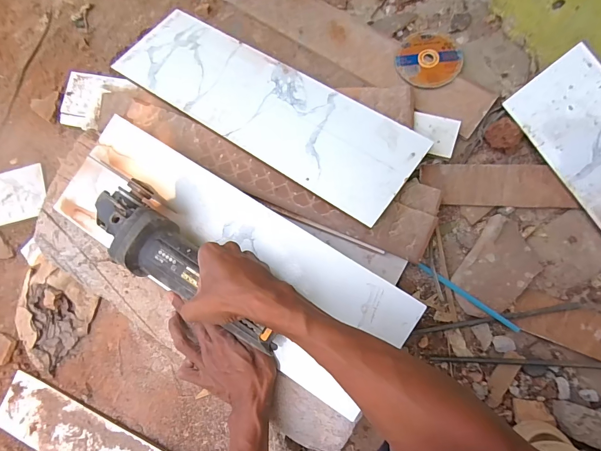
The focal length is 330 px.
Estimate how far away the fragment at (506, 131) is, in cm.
48.7
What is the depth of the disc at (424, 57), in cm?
51.8
